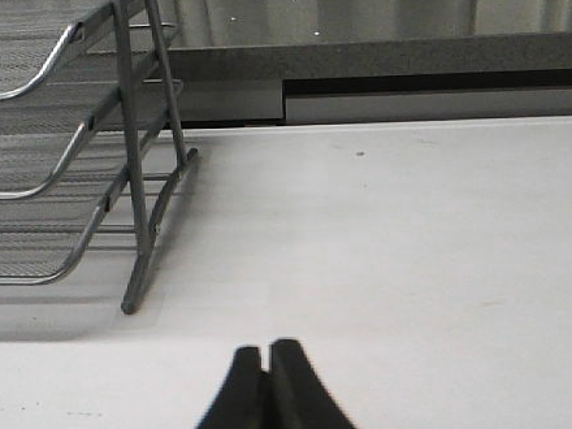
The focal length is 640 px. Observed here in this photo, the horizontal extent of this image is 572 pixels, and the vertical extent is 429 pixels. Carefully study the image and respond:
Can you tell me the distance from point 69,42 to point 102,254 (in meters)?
0.19

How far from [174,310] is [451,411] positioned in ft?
0.64

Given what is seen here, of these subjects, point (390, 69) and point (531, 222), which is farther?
point (390, 69)

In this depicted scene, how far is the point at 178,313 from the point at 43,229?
162mm

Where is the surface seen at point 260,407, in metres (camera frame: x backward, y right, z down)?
(-0.089, -0.004, 0.027)

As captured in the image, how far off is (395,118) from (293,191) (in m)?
0.21

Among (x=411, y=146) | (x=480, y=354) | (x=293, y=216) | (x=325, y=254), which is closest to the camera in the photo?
(x=480, y=354)

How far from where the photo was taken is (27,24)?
1.835ft

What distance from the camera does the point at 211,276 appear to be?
480mm

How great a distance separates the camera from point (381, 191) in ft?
1.95

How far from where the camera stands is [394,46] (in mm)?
701

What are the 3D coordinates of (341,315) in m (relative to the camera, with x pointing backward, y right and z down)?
(-0.433, 0.037, 0.068)

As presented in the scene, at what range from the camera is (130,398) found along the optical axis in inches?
14.57

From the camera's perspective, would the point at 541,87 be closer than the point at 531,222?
No

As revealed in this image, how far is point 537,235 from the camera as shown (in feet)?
1.69

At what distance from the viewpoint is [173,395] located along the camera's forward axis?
1.219 feet

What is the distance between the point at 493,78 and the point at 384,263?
0.34m

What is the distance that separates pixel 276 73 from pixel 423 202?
249 millimetres

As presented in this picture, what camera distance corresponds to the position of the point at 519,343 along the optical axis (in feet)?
1.32

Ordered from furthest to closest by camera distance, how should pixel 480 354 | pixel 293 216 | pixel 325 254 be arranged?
pixel 293 216, pixel 325 254, pixel 480 354

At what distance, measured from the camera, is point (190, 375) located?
1.268ft

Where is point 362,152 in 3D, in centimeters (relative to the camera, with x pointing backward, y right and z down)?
(-67.0, 7.9, -6.4)
